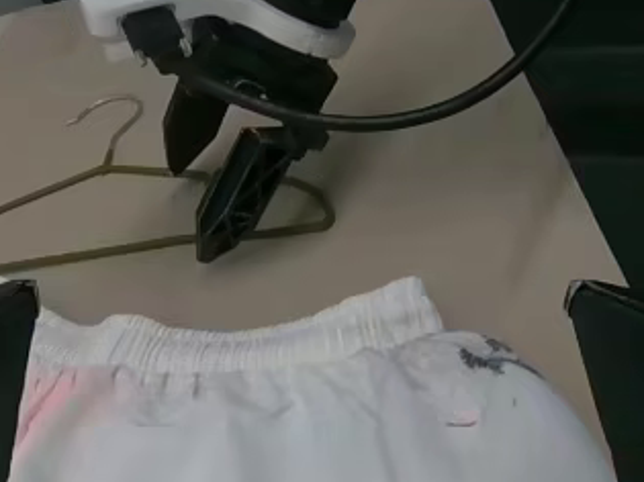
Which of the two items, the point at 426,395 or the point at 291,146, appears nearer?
the point at 426,395

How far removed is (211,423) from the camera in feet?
0.914

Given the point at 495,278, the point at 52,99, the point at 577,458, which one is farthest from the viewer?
the point at 52,99

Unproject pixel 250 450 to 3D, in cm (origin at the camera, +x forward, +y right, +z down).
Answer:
(26.9, -2.5, 7.1)

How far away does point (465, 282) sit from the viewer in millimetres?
331

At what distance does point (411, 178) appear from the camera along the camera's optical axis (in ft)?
1.267

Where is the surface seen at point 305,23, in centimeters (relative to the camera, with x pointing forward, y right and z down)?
(32.9, -0.8, -8.8)

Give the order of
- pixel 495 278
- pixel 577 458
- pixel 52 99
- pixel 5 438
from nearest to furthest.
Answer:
pixel 5 438
pixel 577 458
pixel 495 278
pixel 52 99

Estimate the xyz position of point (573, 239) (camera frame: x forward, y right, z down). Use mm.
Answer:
(337, 100, 0)

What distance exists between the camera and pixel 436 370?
27.6 cm

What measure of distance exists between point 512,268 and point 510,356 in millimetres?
76

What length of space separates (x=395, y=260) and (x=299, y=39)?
10.0cm

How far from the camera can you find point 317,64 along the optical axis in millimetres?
341

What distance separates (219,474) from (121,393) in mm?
56

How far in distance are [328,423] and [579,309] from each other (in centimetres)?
17.8

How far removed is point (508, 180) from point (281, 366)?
144 millimetres

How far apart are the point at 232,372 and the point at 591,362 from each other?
207 mm

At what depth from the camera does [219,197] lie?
35.9cm

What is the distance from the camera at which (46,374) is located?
314mm

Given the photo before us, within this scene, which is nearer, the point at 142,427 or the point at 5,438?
the point at 5,438

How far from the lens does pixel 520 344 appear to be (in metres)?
0.302

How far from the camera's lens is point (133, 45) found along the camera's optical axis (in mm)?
303
